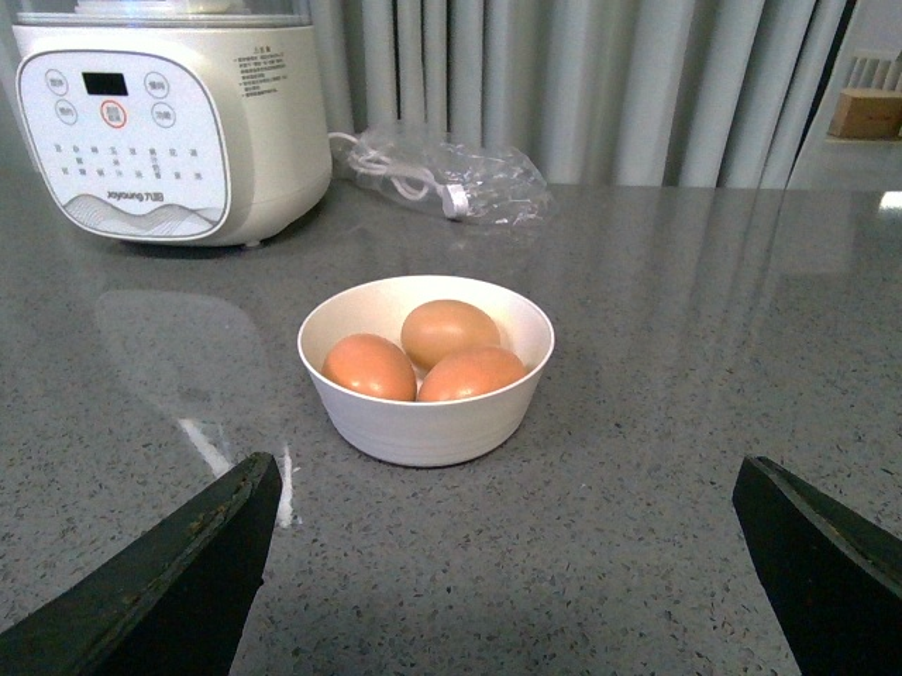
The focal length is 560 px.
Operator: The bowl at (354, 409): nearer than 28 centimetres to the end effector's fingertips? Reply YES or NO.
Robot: YES
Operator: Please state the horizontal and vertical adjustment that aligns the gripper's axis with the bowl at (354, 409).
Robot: 4.8 centimetres to the left / 6.6 centimetres down
